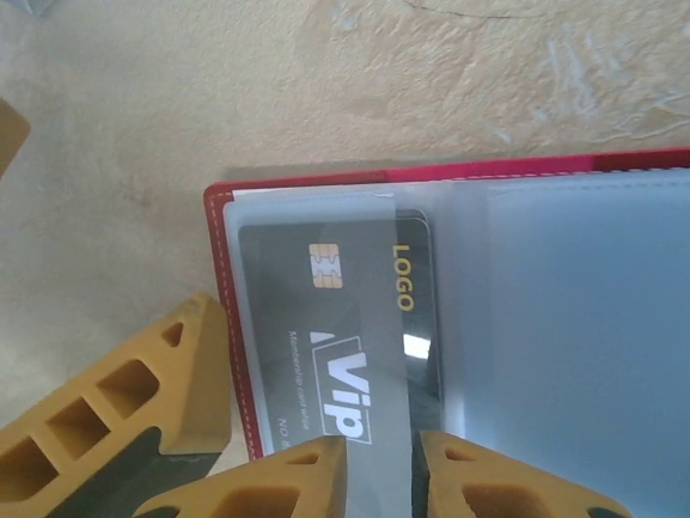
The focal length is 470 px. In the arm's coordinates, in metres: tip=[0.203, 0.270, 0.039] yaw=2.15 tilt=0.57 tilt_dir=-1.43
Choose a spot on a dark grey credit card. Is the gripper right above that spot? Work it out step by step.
Dark grey credit card: at (340, 348)
Going straight down, the gripper lands at: (427, 410)
Offset right in the image ≈ -0.024 m
Offset up in the image ≈ 0.011 m
Image right, in the arm's axes = (cos(yaw), sin(yaw)) = (cos(2.15), sin(2.15)) = (-0.547, 0.837)
Image up, in the arm's axes = (-sin(yaw), cos(yaw)) = (-0.837, -0.547)
Move = offset right × image right + offset up × image up = -0.024 × (-0.547, 0.837) + 0.011 × (-0.837, -0.547) = (0.004, -0.026) m
New position = tip + move = (0.203, 0.270) + (0.004, -0.026) = (0.207, 0.244) m
Distance to move = √(0.004² + (-0.026)²) = 0.026 m
Lined up (within 0.02 m)? 0.026 ≥ 0.02, so no
